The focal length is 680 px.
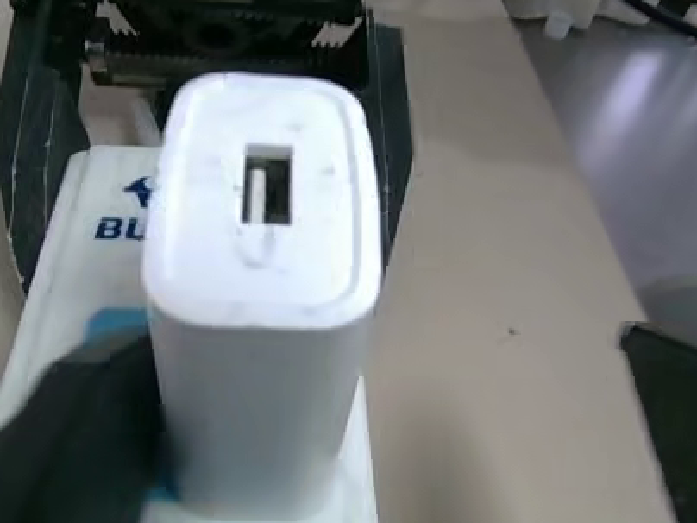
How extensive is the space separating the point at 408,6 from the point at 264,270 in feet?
0.782

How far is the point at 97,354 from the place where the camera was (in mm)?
84

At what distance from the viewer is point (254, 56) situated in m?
0.178

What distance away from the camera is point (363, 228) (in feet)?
0.266

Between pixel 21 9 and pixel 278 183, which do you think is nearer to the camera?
pixel 278 183

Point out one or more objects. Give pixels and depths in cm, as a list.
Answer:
- white charger (254, 311): 7.2 cm

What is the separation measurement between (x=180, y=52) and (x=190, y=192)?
0.105 m

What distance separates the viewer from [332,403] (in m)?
0.081

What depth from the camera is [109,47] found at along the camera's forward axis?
0.556 ft

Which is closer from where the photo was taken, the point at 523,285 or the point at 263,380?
the point at 263,380

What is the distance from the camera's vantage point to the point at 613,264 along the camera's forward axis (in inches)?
7.71

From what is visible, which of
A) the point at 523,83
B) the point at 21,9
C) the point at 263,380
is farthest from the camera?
the point at 523,83

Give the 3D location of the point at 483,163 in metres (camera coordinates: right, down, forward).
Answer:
(0.043, -0.031, 0.221)

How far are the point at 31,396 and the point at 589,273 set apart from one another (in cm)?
15.8

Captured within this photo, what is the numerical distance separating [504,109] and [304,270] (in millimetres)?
186

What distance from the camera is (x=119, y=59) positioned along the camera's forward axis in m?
0.170

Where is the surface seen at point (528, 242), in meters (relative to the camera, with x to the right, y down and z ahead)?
(0.052, -0.005, 0.199)

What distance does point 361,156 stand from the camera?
89 millimetres
